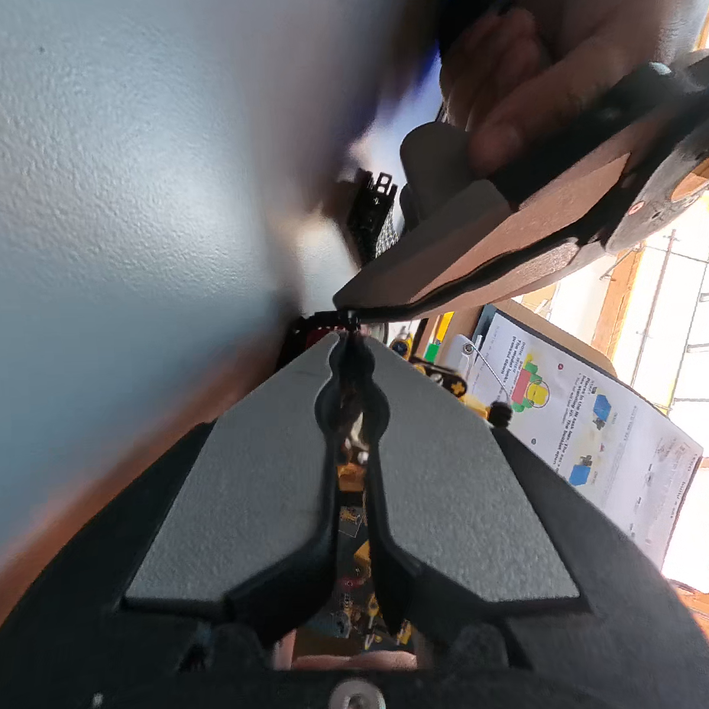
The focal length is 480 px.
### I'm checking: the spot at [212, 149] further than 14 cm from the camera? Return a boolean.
false

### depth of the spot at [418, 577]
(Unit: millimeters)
Its depth is about 66 mm.

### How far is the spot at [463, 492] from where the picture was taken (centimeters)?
Looks like 8.0 cm.

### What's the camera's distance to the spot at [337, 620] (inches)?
Roughly 13.8 in from the viewpoint.

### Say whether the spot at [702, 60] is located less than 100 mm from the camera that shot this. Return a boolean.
false

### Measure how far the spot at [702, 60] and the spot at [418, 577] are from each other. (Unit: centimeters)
Approximately 16.8 cm.

